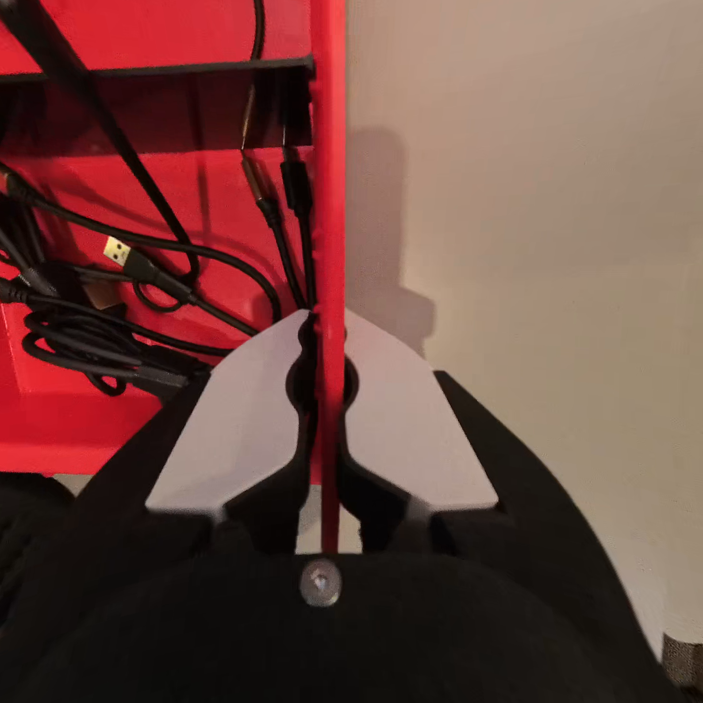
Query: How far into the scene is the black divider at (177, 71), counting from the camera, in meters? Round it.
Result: 0.09m
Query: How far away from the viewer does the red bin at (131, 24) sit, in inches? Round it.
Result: 6in
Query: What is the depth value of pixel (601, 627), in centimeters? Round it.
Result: 5cm
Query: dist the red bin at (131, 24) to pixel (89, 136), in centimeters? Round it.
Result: 6cm
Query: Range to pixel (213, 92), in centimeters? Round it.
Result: 10cm
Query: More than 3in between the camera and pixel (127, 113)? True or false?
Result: true
